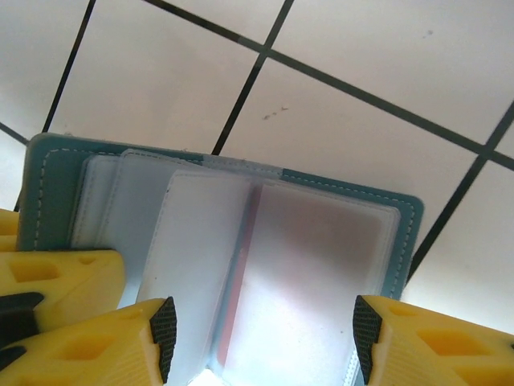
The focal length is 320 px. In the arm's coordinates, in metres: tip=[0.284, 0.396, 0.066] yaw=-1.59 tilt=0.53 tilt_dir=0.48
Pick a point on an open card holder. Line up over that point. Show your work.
Open card holder: at (48, 185)
Where the gripper would land: (291, 276)
Gap right in the picture ≈ -0.054 m
Gap up in the picture ≈ 0.039 m
Picture right, in the arm's axes = (cos(yaw), sin(yaw)) = (cos(-1.59), sin(-1.59)) = (-0.019, -1.000)
Picture up, in the arm's axes = (-sin(yaw), cos(yaw)) = (1.000, -0.019)
Move = gap right × picture right + gap up × picture up = -0.054 × (-0.019, -1.000) + 0.039 × (1.000, -0.019) = (0.040, 0.053) m
New position = tip + move = (0.284, 0.396) + (0.040, 0.053) = (0.324, 0.449) m
Length of the move = √(0.040² + 0.053²) = 0.066 m
Lined up before moving (within 0.02 m)? 0.066 ≥ 0.02, so no
